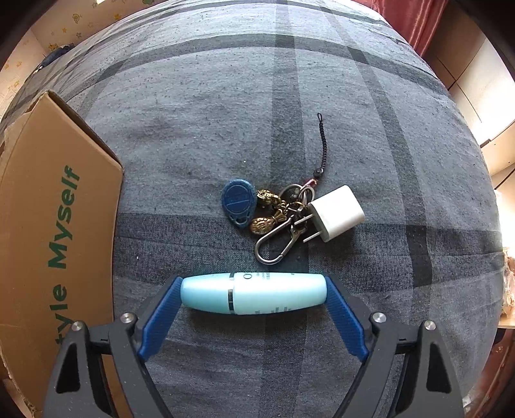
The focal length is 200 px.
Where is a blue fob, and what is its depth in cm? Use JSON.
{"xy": [238, 193], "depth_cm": 13.6}
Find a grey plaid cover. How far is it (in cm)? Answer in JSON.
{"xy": [202, 95], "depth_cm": 17.0}
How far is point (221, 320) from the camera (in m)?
0.123
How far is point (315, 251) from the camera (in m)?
0.133
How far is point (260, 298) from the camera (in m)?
0.106
